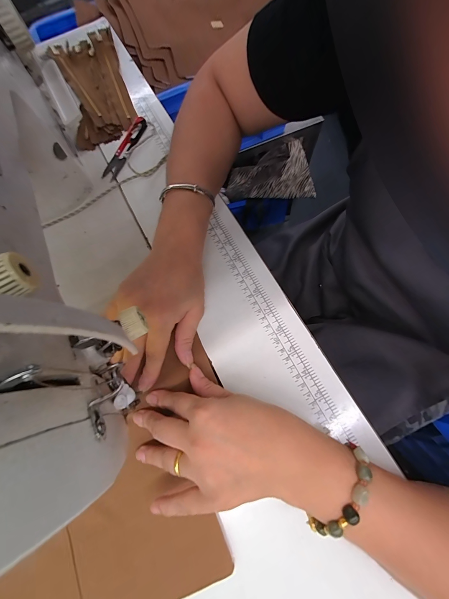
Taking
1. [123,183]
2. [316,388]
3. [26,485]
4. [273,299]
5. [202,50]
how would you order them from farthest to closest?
[202,50] → [123,183] → [273,299] → [316,388] → [26,485]

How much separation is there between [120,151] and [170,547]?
46.2 centimetres

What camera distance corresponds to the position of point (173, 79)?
53.0 centimetres

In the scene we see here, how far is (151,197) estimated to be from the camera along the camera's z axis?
0.347 meters

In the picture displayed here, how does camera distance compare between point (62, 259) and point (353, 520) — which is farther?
point (62, 259)

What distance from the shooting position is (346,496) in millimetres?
181

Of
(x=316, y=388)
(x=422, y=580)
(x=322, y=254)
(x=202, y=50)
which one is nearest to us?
(x=422, y=580)

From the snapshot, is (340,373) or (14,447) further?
(340,373)

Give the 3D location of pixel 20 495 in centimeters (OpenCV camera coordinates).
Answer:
(-6.1, 5.8, 7.6)

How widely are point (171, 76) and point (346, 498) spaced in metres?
0.717

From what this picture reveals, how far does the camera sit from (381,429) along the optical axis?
1.064 ft

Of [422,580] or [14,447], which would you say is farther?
[422,580]

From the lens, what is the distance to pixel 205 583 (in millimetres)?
222

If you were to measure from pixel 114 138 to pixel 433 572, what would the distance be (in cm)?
54.1

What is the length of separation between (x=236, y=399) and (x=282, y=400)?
0.065m

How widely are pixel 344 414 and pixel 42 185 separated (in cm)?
40.7

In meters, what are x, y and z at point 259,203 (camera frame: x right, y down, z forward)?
(0.111, -0.305, 0.816)

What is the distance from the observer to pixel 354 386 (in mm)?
344

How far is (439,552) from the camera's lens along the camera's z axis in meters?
0.168

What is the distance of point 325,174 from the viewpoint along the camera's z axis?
0.992m

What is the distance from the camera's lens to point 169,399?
0.805ft

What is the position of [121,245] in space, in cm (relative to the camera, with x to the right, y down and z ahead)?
(-13.0, -6.8, 32.4)

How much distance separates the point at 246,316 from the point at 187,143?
0.202 metres
